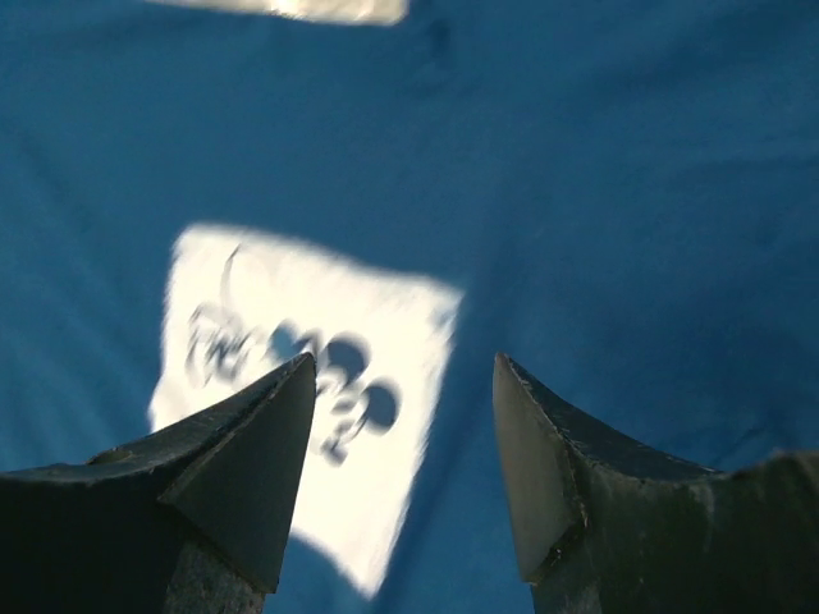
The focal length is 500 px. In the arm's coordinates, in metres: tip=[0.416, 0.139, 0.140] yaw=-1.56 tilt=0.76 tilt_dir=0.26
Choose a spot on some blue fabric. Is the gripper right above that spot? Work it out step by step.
Blue fabric: pixel (598, 166)
Going straight down, the gripper lands at: (464, 309)
Gap right in the picture: about 0.064 m
Gap up in the picture: about 0.070 m
Picture right, in the arm's axes = (cos(yaw), sin(yaw)) = (cos(-1.56), sin(-1.56)) = (0.011, -1.000)
Picture up, in the arm's axes = (-sin(yaw), cos(yaw)) = (1.000, 0.011)
Move = gap right * picture right + gap up * picture up = 0.064 * (0.011, -1.000) + 0.070 * (1.000, 0.011) = (0.071, -0.063) m
New position = tip + move = (0.416, 0.139) + (0.071, -0.063) = (0.487, 0.076) m
Length of the move = sqrt(0.071^2 + (-0.063)^2) = 0.095 m
Lined up (within 0.02 m)? 0.095 >= 0.02, so no
